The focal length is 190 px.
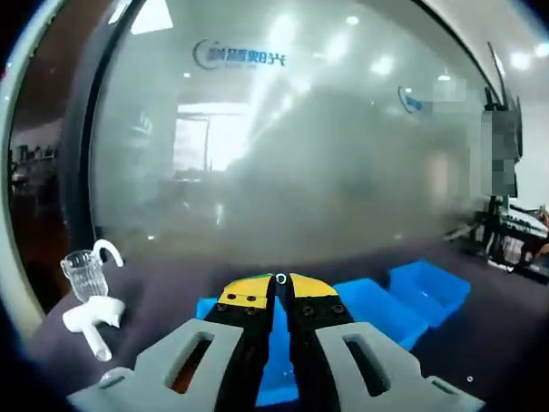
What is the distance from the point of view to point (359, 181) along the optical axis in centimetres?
49.7

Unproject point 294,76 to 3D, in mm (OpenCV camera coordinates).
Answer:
(47, -318, 397)

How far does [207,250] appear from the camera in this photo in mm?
447

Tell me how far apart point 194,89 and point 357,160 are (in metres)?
0.457

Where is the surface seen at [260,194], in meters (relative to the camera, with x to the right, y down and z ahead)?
(-0.032, -0.026, 0.445)

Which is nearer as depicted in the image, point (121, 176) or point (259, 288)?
point (259, 288)

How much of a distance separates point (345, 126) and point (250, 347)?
1.685 feet

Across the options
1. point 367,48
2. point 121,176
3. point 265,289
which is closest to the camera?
point 265,289

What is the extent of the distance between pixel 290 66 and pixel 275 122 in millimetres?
162

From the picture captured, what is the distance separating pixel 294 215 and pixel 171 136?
351mm

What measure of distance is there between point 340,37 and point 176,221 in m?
0.696

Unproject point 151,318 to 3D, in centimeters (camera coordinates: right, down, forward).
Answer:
(-20.2, 18.8, 23.0)

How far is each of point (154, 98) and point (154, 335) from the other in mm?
477

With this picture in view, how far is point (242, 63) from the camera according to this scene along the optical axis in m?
0.364

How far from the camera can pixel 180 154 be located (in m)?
0.385

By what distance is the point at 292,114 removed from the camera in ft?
1.373

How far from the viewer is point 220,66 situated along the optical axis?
35.5 cm

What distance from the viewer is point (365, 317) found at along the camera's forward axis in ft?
0.826

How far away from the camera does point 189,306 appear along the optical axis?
0.932 feet

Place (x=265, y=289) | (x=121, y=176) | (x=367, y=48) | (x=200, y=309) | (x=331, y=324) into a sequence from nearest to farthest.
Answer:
(x=331, y=324) → (x=265, y=289) → (x=200, y=309) → (x=121, y=176) → (x=367, y=48)

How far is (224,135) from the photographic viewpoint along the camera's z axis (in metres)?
0.398

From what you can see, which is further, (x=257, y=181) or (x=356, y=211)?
(x=356, y=211)
